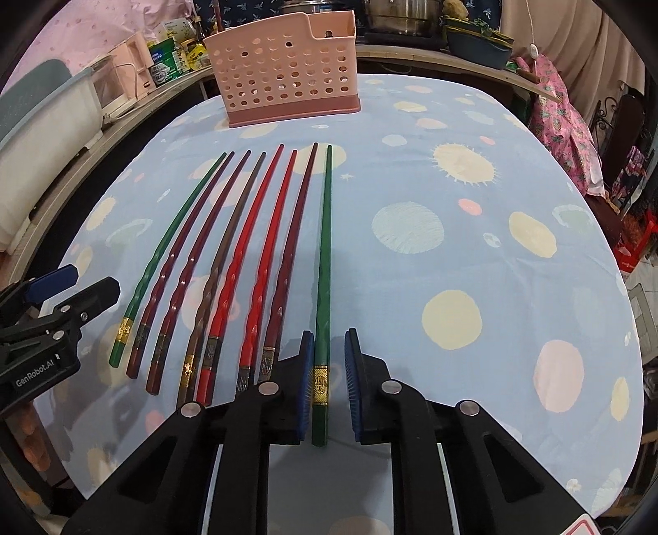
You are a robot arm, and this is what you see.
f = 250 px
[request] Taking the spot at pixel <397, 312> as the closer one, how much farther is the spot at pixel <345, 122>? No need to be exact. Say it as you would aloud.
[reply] twelve centimetres
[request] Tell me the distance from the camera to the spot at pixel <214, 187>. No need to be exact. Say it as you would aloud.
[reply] twenty-two centimetres
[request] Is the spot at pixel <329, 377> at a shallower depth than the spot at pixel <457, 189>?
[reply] yes
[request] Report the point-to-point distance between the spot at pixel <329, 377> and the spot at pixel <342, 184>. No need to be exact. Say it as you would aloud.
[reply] fourteen centimetres
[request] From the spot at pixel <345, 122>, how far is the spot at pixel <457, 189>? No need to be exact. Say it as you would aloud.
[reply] sixteen centimetres
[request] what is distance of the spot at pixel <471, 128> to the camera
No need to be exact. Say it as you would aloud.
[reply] twenty-four centimetres
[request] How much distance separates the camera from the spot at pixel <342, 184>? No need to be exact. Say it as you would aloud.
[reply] nineteen centimetres
